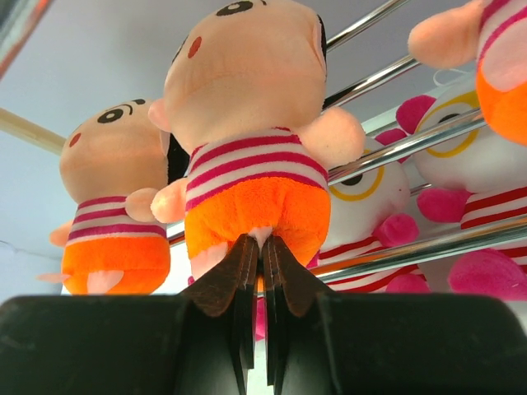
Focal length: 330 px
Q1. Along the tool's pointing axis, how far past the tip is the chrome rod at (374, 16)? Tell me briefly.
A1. Still 157 millimeters.

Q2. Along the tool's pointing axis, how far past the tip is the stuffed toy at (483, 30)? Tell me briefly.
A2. Still 36 millimeters.

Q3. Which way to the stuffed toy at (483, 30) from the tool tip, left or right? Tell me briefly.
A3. Right!

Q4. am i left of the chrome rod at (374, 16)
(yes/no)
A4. yes

